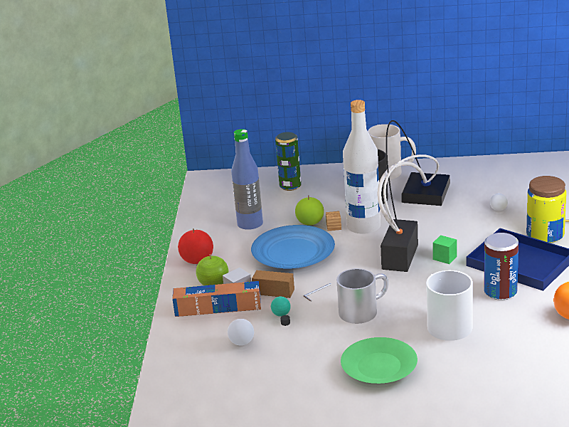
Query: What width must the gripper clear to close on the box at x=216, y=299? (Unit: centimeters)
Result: 6
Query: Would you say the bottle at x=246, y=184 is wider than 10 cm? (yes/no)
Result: no
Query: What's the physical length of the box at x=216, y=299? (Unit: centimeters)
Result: 17
